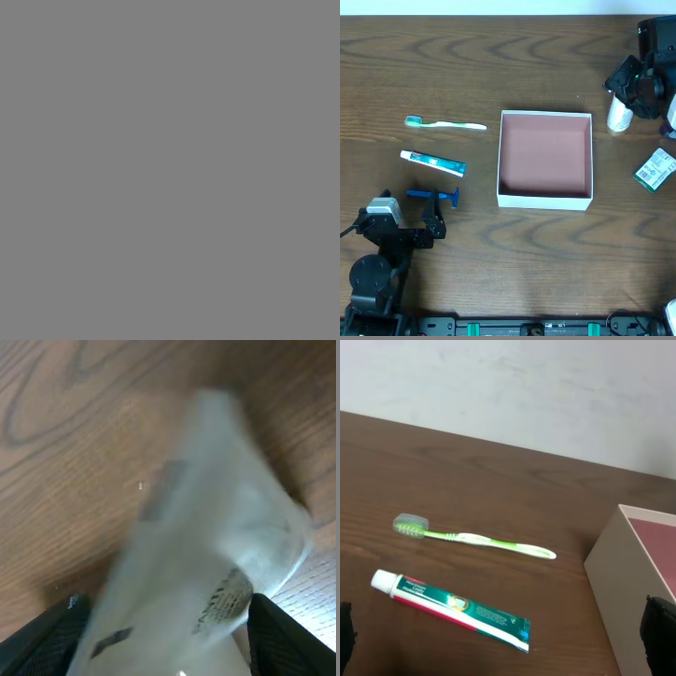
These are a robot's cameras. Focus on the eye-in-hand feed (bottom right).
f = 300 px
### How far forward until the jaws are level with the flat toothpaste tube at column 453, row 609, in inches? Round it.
Approximately 5 inches

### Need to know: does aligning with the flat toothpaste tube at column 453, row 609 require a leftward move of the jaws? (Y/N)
Y

